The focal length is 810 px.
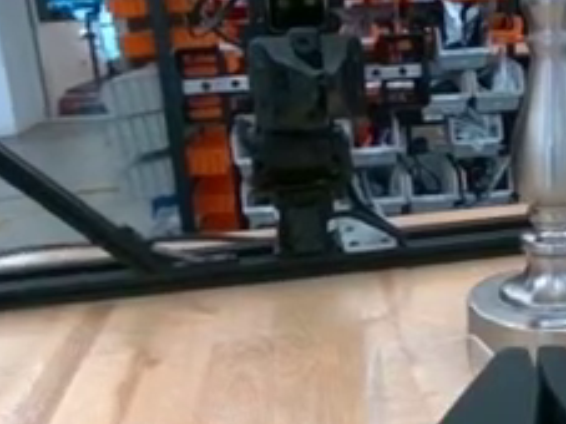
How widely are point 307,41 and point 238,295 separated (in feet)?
0.80

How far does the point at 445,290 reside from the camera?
0.68 metres

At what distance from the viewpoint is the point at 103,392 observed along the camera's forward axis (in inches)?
22.53

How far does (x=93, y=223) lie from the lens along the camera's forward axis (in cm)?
74.9

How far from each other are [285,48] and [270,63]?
1.5 cm

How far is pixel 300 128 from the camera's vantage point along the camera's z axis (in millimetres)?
716

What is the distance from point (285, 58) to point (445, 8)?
1.74m

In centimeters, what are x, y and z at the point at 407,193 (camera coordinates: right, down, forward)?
(35.4, -5.2, 225.2)

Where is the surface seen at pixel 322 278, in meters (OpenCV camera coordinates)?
(0.039, 0.061, 0.748)

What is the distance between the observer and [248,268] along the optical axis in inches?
29.53

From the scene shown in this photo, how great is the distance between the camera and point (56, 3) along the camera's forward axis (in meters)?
5.42

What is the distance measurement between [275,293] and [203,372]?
15.2 cm

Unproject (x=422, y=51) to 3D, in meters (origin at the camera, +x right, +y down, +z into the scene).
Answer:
(0.392, -0.448, 2.231)

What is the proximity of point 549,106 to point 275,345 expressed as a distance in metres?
0.27

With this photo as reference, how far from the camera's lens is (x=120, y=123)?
282.3 cm

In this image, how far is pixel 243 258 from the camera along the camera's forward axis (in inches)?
31.18

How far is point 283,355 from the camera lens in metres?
0.60
